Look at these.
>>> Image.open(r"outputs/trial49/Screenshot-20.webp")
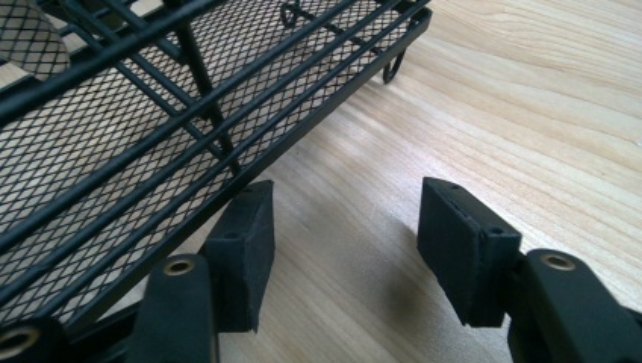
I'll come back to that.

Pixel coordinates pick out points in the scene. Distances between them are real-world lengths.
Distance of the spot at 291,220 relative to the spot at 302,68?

~2.1 inches

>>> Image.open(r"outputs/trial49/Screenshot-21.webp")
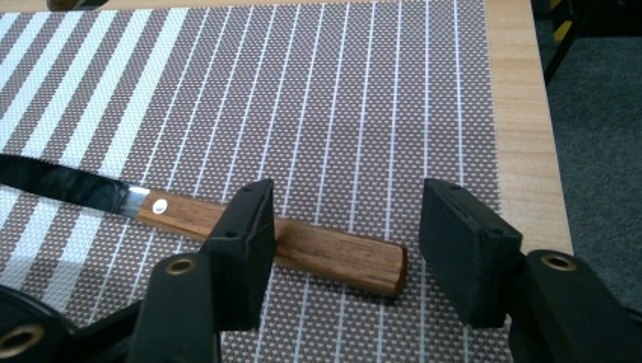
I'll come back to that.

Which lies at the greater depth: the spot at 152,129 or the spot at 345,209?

the spot at 152,129

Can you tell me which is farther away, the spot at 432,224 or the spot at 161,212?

the spot at 161,212

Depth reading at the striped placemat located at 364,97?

~5.6 inches

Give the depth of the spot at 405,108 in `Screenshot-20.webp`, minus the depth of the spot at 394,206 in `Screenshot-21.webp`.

0.8 inches

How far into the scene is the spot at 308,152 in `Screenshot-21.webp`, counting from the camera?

~5.3 inches

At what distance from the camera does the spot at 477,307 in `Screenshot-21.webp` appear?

~2.8 inches

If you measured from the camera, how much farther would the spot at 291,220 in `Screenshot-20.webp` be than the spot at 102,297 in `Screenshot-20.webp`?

~2.0 inches

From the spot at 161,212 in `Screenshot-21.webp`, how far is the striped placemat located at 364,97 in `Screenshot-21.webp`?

~3.7 inches

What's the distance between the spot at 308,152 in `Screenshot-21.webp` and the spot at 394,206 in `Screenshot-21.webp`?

~1.6 inches

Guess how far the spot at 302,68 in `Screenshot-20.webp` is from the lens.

~3.1 inches

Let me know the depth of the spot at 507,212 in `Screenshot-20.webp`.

~4.5 inches

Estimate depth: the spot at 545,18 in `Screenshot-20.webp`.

~6.8 inches

